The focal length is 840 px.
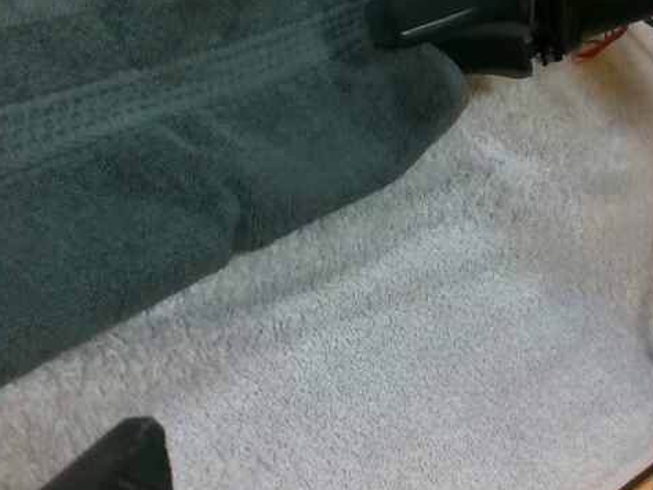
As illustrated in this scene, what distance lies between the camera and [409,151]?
408mm

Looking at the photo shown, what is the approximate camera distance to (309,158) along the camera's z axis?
1.261ft

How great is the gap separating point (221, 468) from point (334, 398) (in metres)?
0.06

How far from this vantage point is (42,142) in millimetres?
328

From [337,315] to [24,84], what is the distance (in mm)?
155

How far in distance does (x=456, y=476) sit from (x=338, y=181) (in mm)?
144

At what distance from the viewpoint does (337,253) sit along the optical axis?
377mm

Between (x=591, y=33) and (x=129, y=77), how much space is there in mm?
201

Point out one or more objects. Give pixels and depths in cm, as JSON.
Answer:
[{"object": "folded towel", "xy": [127, 169], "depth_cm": 34.0}]

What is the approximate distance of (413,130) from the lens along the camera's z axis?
0.41 m

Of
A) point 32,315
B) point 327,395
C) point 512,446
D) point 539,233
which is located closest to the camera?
point 32,315

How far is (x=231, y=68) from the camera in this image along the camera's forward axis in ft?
1.25

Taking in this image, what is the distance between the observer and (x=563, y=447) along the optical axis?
1.339ft

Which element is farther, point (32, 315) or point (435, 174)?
point (435, 174)

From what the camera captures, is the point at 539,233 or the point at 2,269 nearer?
the point at 2,269

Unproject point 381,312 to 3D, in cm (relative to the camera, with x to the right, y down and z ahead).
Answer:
(2.5, 3.1, 37.9)

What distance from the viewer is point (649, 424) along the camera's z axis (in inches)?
17.45

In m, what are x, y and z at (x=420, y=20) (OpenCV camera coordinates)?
(0.040, -0.095, 0.356)
